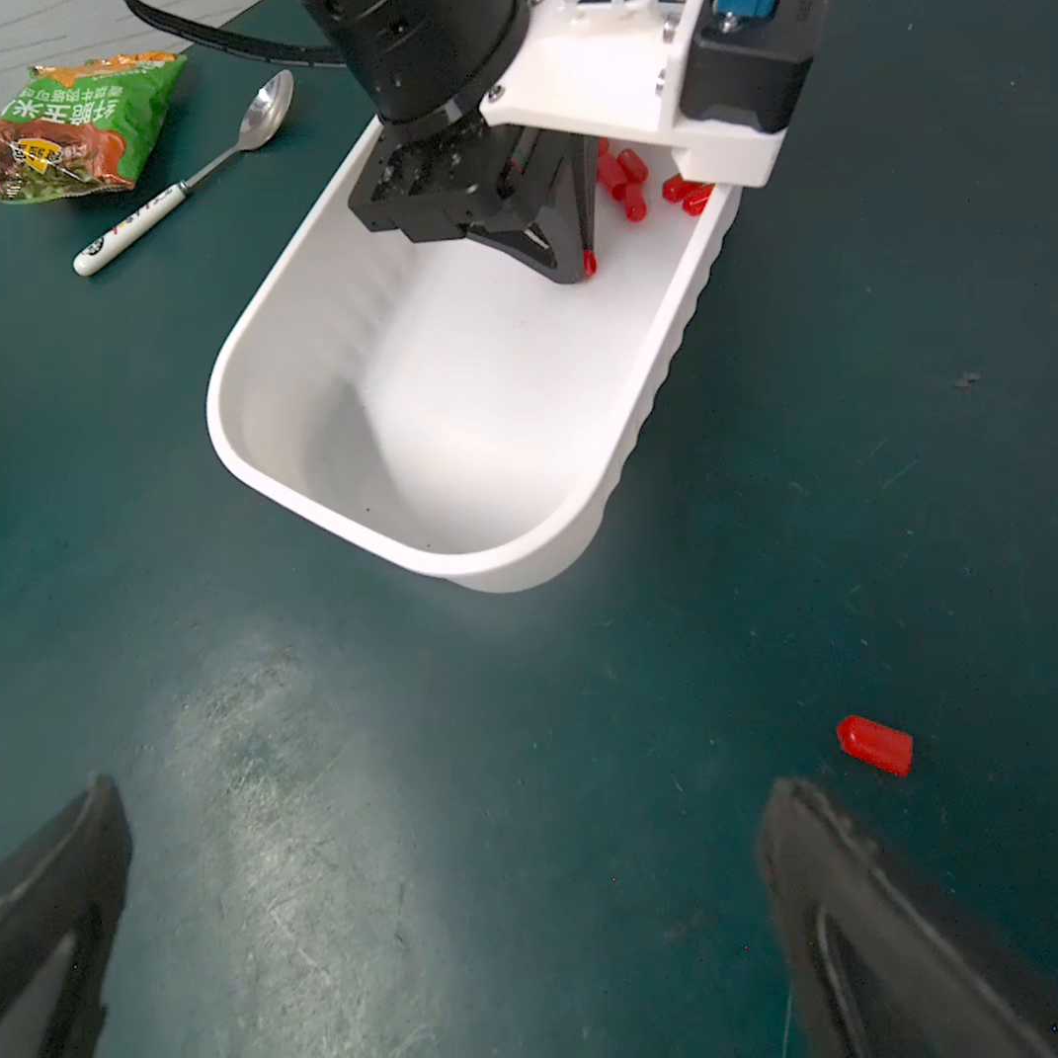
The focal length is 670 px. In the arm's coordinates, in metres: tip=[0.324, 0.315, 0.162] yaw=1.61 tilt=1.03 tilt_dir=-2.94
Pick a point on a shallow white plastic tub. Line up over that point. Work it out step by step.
Shallow white plastic tub: at (428, 393)
Going straight down, the gripper lands at: (553, 866)
Offset right in the image ≈ -0.043 m
Offset up in the image ≈ 0.184 m
Image right, in the arm's axes = (cos(yaw), sin(yaw)) = (cos(1.61), sin(1.61)) = (-0.039, 0.999)
Image up, in the arm's axes = (-sin(yaw), cos(yaw)) = (-0.999, -0.039)
Move = offset right × image right + offset up × image up = -0.043 × (-0.039, 0.999) + 0.184 × (-0.999, -0.039) = (-0.182, -0.050) m
Goal = tip + move = (0.324, 0.315) + (-0.182, -0.050) = (0.142, 0.265) m
Length of the move = √((-0.182)² + (-0.050)²) = 0.189 m
Lined up to begin with (within 0.02 m)? 0.189 ≥ 0.02, so no
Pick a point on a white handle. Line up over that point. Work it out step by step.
White handle: at (131, 228)
Going straight down, the gripper lands at: (553, 866)
Offset right in the image ≈ -0.248 m
Offset up in the image ≈ 0.343 m
Image right, in the arm's axes = (cos(yaw), sin(yaw)) = (cos(1.61), sin(1.61)) = (-0.039, 0.999)
Image up, in the arm's axes = (-sin(yaw), cos(yaw)) = (-0.999, -0.039)
Move = offset right × image right + offset up × image up = -0.248 × (-0.039, 0.999) + 0.343 × (-0.999, -0.039) = (-0.333, -0.261) m
Goal = tip + move = (0.324, 0.315) + (-0.333, -0.261) = (-0.009, 0.054) m
Length of the move = √((-0.333)² + (-0.261)²) = 0.423 m
Lined up to begin with (within 0.02 m)? 0.423 ≥ 0.02, so no
